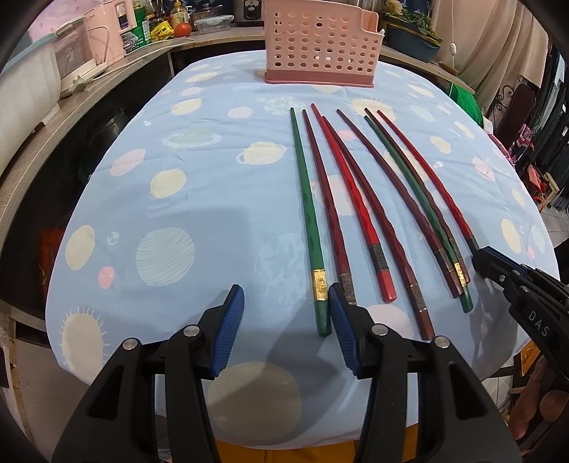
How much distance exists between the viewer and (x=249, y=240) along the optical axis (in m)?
0.144

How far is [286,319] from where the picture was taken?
0.118 metres

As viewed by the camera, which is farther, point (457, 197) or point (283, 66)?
point (283, 66)

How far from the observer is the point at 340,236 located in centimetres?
14.5

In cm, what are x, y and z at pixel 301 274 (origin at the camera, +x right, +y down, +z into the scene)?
(1.0, 2.7, 13.3)

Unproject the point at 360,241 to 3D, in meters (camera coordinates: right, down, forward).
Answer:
(0.052, 0.007, 0.145)

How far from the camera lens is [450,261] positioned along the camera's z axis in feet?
0.438

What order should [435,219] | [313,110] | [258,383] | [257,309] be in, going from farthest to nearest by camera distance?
[313,110], [435,219], [257,309], [258,383]

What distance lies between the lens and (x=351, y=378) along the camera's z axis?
0.099 metres

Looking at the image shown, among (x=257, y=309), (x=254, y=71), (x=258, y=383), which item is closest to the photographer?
(x=258, y=383)

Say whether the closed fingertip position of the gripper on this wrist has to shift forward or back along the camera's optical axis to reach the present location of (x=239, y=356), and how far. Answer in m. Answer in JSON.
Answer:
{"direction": "back", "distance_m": 0.025}

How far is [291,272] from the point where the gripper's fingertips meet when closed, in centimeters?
1.1

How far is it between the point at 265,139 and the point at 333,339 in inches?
7.17

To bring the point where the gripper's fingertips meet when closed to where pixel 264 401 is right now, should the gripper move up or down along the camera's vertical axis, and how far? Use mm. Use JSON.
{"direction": "down", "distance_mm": 58}

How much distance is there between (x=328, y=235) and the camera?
0.483 ft

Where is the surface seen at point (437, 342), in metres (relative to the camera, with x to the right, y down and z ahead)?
(0.059, 0.043, 0.061)

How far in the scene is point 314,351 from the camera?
108mm

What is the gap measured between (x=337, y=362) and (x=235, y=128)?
0.751 ft

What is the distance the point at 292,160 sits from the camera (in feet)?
0.606

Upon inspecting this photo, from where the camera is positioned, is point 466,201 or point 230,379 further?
point 466,201

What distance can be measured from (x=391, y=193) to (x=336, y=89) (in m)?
0.207

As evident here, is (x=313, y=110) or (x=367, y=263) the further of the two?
(x=313, y=110)

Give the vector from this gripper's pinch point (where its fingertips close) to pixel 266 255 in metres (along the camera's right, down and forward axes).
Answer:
(-0.012, -0.019, 0.008)

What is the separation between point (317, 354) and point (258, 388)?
39 millimetres

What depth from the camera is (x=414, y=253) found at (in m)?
0.140

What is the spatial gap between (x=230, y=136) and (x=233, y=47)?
0.545 meters

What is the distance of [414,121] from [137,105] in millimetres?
697
